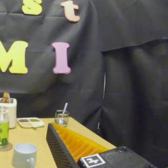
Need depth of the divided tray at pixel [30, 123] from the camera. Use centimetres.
78.7 cm
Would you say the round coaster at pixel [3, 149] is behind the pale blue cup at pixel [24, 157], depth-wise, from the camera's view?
yes
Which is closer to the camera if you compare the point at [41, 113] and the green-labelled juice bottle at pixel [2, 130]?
the green-labelled juice bottle at pixel [2, 130]
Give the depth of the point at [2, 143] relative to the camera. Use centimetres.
45.0 cm
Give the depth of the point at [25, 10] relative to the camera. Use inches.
38.8 in
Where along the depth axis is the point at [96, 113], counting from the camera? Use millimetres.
1352 mm
